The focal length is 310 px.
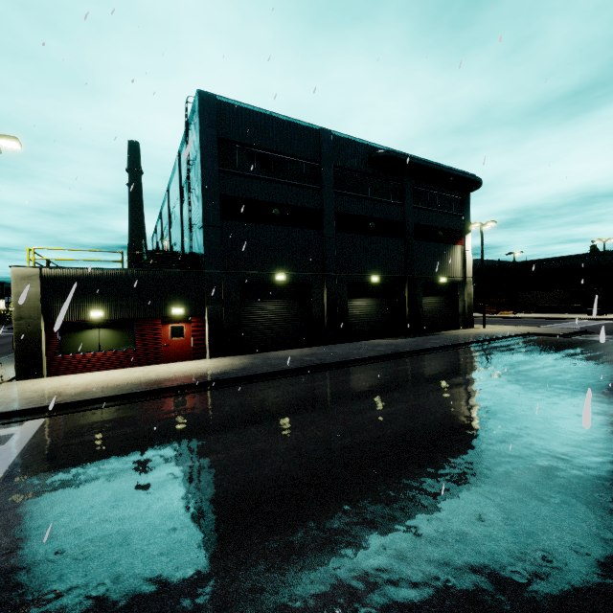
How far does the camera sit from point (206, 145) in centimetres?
1714

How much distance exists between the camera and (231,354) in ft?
58.9

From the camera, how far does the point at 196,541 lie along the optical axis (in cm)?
412

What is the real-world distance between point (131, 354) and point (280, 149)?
14969 millimetres

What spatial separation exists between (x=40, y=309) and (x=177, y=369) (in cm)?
637

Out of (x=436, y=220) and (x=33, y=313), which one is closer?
(x=33, y=313)

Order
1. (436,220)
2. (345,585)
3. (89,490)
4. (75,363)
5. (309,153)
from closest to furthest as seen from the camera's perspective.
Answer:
(345,585) → (89,490) → (75,363) → (309,153) → (436,220)

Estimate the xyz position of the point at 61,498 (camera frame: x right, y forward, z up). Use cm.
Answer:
(-413, 518, -324)

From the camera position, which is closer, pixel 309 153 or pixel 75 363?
pixel 75 363

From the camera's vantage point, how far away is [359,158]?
2292cm

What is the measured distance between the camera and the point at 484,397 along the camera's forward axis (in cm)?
973

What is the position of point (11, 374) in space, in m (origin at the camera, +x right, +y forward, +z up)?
(-13.93, 14.49, -3.24)

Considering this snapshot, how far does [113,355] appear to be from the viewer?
49.3ft

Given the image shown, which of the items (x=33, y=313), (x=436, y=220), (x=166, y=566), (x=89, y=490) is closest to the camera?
(x=166, y=566)

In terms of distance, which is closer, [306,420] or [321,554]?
[321,554]

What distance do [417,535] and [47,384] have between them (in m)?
14.4

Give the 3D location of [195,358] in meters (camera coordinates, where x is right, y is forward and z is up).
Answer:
(-6.12, 16.95, -2.89)

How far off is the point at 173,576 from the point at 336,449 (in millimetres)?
3697

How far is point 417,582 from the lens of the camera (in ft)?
11.2

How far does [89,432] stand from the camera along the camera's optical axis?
26.1 ft

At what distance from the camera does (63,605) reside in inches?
129

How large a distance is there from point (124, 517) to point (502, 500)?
5.80m

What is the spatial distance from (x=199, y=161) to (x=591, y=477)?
64.1ft
